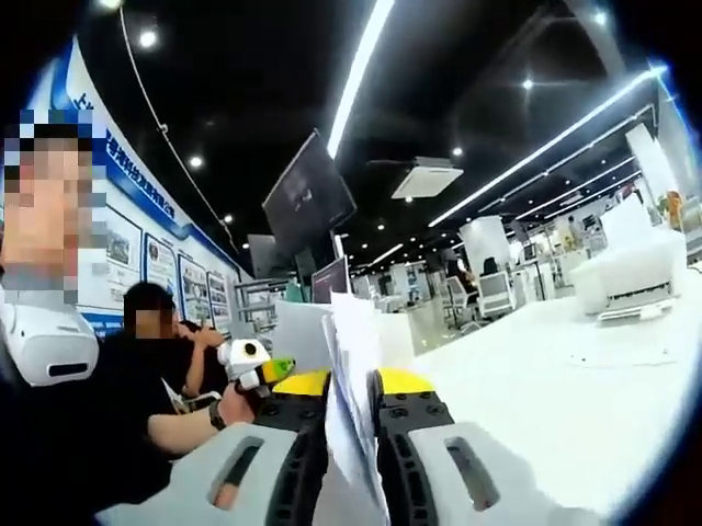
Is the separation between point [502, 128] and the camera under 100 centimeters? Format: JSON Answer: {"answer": false}
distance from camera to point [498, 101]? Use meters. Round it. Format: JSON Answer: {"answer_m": 1.87}
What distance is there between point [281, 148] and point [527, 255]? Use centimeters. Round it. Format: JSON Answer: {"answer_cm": 366}
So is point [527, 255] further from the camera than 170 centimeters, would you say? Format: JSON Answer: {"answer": true}
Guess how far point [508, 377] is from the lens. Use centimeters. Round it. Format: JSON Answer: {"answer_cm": 33}
